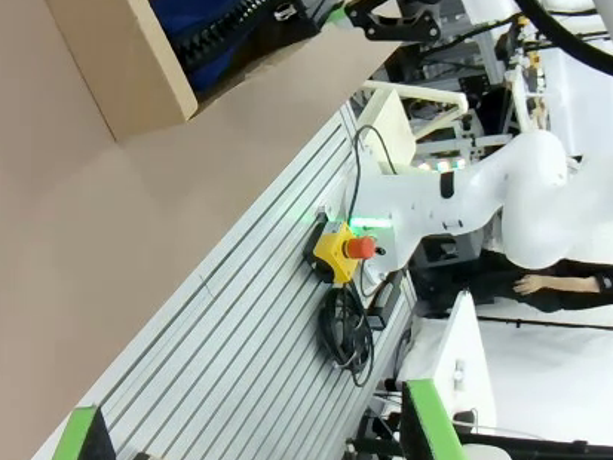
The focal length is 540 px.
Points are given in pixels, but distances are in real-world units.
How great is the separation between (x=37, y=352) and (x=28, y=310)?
0.03 metres

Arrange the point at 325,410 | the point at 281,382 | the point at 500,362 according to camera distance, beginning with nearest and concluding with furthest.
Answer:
1. the point at 281,382
2. the point at 325,410
3. the point at 500,362

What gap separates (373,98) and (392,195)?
1.886 ft

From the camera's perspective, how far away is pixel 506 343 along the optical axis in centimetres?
303.6

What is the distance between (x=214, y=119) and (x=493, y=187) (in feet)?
1.77

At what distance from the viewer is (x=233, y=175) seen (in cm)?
54.4

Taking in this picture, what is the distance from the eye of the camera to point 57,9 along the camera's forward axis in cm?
36.1

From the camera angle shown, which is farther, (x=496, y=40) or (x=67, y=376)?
(x=496, y=40)

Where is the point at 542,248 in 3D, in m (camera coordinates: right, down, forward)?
(0.382, 0.027, 0.816)

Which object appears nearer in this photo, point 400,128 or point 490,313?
point 400,128

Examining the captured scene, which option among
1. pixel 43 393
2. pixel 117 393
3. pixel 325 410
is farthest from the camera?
pixel 325 410

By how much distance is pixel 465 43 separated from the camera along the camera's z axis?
8.315 feet

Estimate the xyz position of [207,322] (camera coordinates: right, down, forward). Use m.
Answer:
(-0.130, 0.122, 0.693)

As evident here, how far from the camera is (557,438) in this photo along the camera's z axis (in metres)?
2.44

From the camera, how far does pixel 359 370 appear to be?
0.97 metres

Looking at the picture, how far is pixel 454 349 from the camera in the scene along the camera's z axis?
4.092ft

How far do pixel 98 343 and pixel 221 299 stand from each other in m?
0.33

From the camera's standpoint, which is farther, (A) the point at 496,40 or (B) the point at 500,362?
(B) the point at 500,362

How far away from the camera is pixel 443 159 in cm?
290.0

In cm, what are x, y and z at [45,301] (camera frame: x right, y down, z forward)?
(-18.9, 5.2, 35.8)

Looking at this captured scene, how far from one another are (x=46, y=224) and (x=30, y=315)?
6.8cm

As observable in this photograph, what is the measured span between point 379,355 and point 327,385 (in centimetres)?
19.4

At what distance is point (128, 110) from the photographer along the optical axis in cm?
39.5
